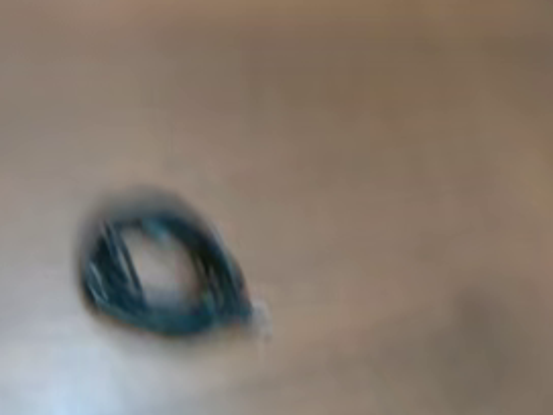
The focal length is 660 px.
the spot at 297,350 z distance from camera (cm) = 54
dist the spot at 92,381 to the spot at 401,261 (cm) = 31
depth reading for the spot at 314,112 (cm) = 67
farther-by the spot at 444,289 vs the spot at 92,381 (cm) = 18
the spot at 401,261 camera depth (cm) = 63
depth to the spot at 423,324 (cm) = 61
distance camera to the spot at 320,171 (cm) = 64
